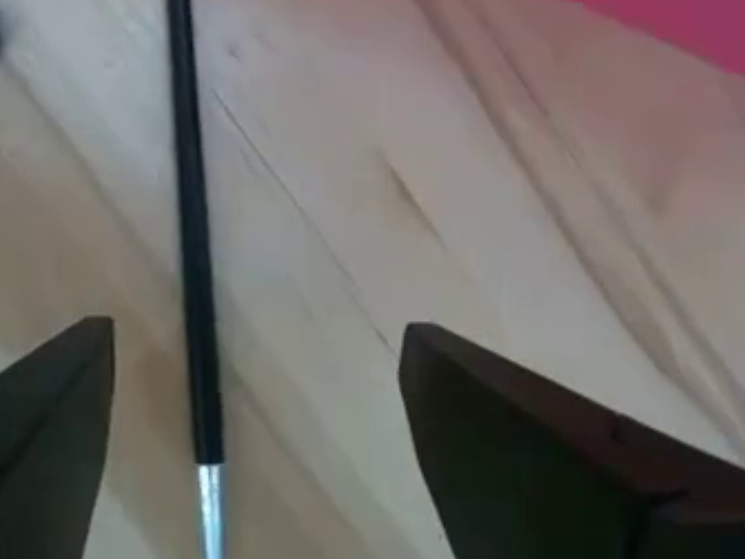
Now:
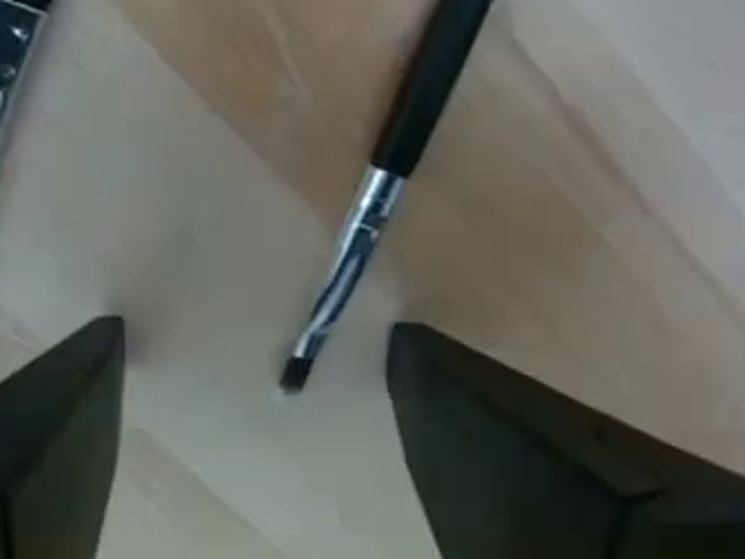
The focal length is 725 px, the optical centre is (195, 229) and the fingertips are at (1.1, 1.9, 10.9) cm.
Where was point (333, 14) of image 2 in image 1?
[126, 343]
